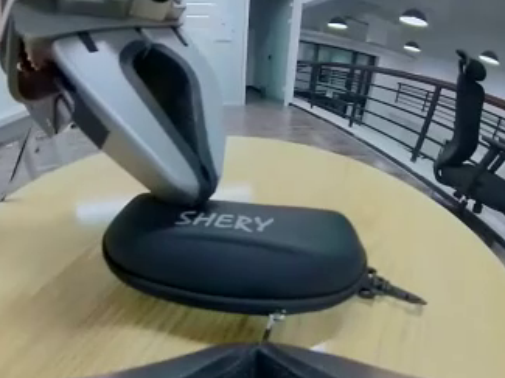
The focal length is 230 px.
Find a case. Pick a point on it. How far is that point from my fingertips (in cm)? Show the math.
Where the fingertips would meet: at (240, 335), depth: about 10.7 cm
Case: at (226, 255), depth: about 10.8 cm
Ahead = object depth - fingertip depth = 10.8 - 10.7 = 0.1 cm
Right of the fingertips: about -0.7 cm
Down from the fingertips: about -3.9 cm
Distance = sqrt(ahead^2 + right^2 + down^2) = sqrt(0.1^2 + (-0.7)^2 + (-3.9)^2) = 4.0 cm
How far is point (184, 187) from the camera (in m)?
0.110
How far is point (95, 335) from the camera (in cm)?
12.3
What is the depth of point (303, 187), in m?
0.283
